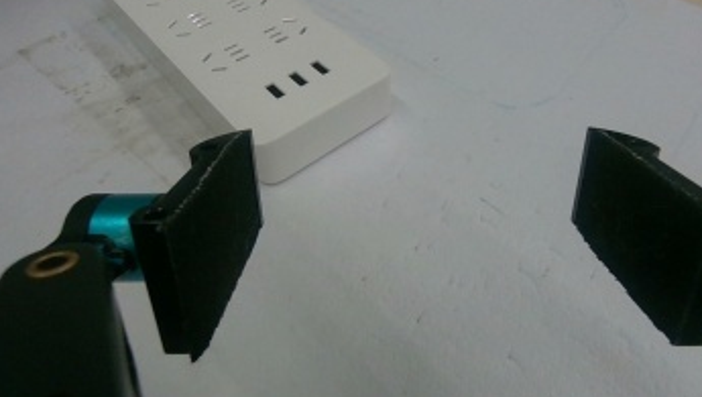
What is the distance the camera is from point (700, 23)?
281 millimetres

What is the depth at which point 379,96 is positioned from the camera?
23.0 cm

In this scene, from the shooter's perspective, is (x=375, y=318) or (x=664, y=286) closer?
(x=664, y=286)

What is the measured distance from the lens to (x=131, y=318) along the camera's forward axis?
0.601 ft

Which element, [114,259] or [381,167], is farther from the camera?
[381,167]

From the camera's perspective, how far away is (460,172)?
220 millimetres

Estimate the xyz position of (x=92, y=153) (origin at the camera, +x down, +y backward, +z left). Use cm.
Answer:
(-2.4, -23.9, 13.5)

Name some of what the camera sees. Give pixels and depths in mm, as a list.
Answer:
- strip (247, 49): 240 mm

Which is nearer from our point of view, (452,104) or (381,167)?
(381,167)

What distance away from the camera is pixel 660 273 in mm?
82

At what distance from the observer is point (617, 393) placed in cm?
15.4

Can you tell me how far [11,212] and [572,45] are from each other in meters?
0.329

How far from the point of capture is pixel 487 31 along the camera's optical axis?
0.291 m

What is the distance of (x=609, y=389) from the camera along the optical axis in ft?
0.508

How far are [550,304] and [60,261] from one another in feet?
0.548

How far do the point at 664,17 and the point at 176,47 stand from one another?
12.64 inches

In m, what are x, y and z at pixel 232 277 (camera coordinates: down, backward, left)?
(0.017, -0.099, 0.025)

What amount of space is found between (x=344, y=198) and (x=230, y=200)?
0.117 m
